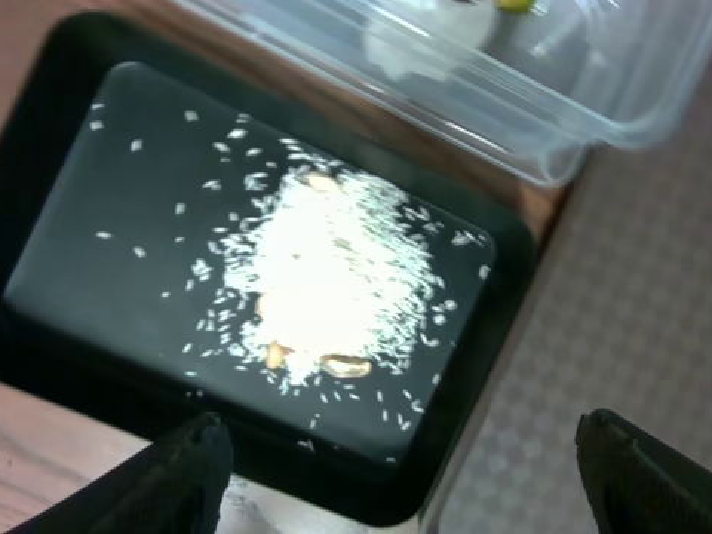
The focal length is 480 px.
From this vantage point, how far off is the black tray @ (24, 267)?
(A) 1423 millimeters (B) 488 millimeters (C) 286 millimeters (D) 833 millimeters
(C)
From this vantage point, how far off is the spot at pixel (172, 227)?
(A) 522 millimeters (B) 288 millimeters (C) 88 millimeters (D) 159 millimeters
(B)
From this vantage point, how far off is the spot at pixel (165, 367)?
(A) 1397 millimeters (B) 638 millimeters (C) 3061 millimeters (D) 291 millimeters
(D)
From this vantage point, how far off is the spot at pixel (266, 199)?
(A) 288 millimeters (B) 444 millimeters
(A)
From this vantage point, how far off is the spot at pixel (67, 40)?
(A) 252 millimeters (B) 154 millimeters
(A)
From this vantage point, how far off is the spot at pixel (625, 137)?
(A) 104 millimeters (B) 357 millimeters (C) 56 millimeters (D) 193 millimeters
(D)
